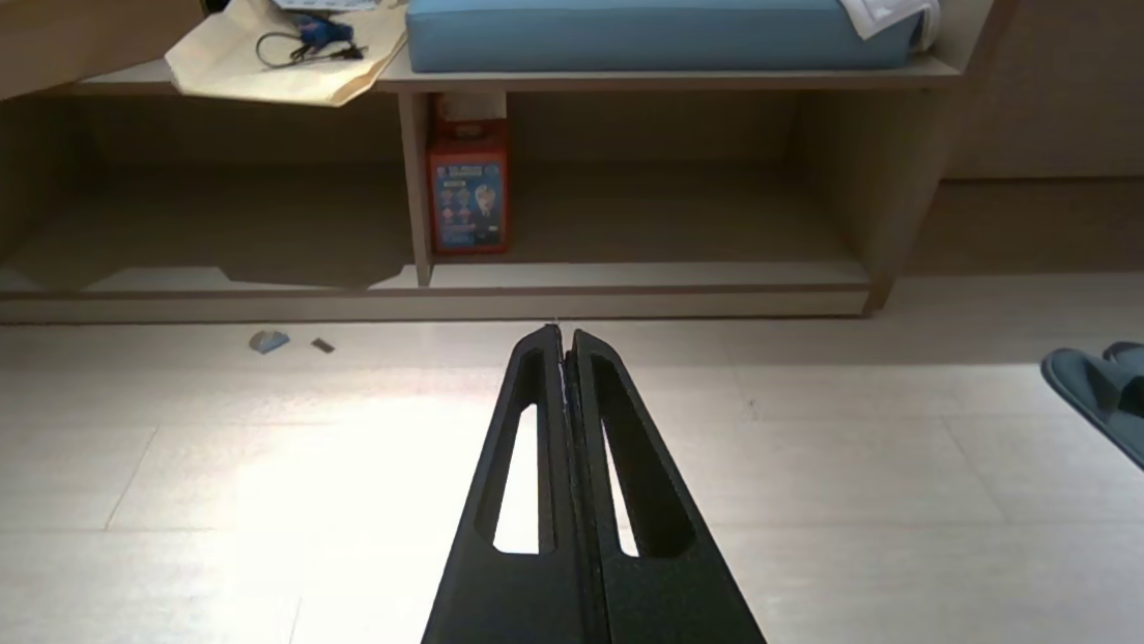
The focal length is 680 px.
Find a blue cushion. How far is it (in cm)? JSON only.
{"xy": [473, 34], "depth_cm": 92.4}
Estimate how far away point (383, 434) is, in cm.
102.1
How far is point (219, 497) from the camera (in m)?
0.94
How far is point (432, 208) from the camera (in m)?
1.19
